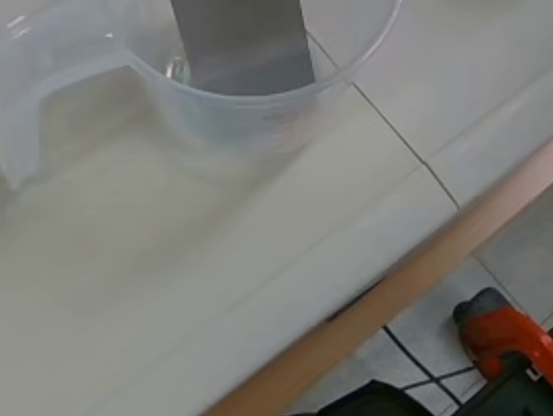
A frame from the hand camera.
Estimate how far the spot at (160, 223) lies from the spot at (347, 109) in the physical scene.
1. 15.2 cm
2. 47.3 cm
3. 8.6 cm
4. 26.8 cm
3
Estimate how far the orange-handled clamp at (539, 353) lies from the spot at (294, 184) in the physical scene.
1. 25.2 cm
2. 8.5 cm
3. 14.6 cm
1
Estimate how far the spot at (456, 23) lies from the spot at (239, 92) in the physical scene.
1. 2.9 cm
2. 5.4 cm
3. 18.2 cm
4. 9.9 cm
4
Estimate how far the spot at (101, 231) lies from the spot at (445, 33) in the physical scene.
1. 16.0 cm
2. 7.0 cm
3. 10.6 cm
1
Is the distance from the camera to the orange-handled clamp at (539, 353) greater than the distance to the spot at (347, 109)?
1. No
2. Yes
2
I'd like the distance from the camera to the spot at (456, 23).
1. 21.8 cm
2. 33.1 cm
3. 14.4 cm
2
